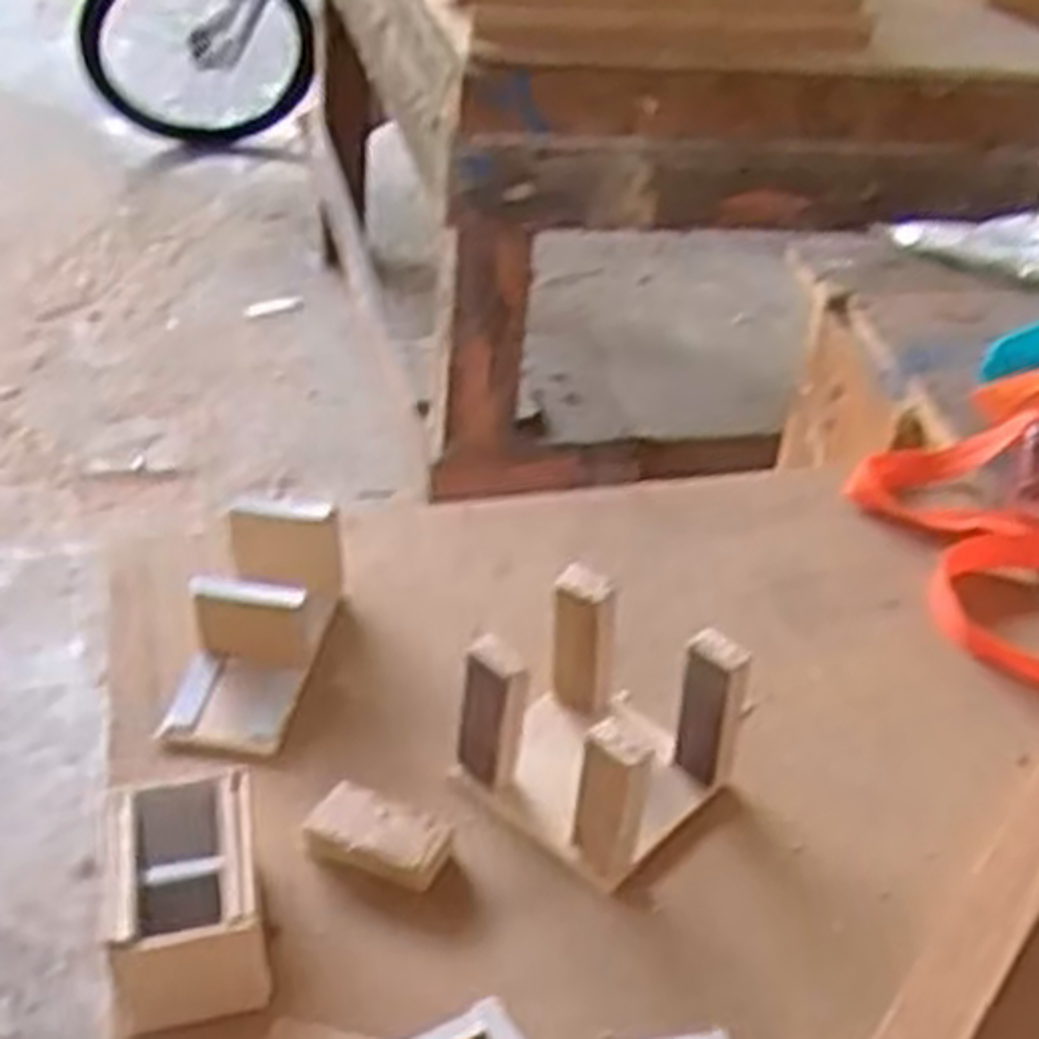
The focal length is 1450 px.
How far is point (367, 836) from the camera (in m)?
0.639
